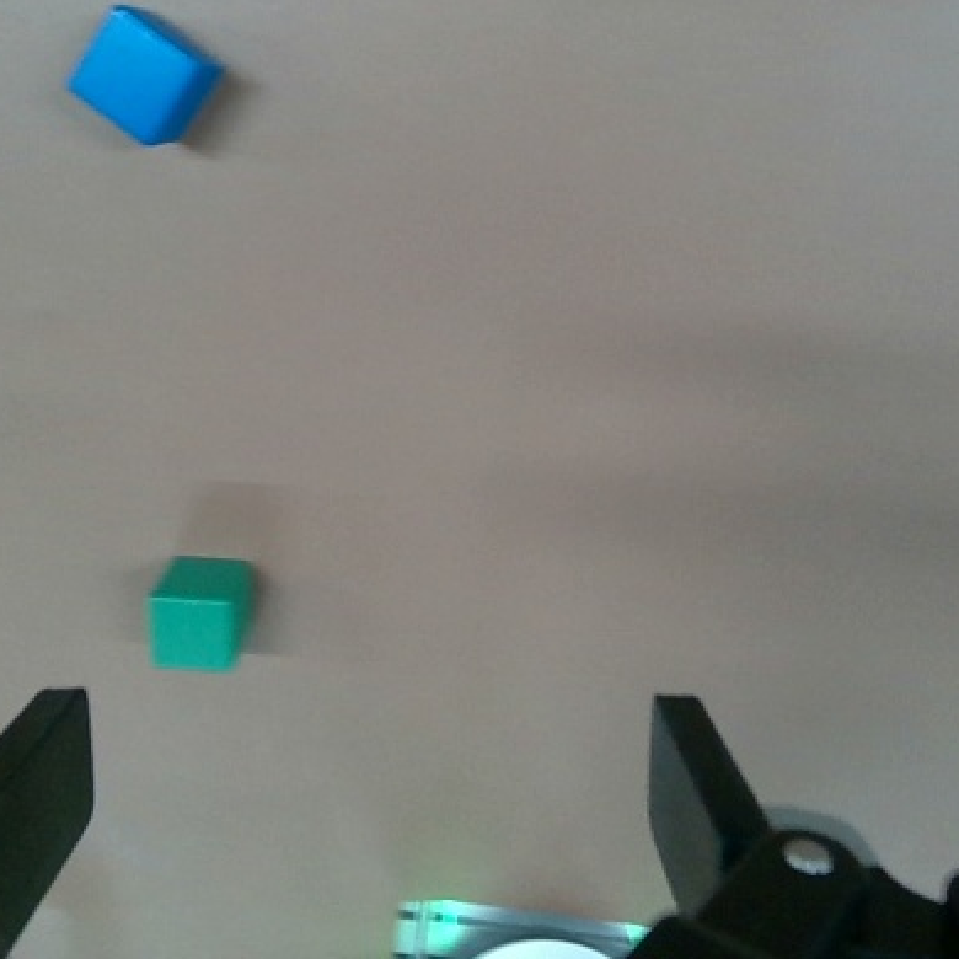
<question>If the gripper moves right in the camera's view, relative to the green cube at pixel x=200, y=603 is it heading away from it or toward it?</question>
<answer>Away from it</answer>
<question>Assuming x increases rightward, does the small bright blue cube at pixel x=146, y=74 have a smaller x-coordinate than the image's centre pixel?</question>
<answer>Yes</answer>
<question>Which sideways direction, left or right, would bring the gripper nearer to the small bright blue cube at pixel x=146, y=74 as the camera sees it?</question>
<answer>Left</answer>
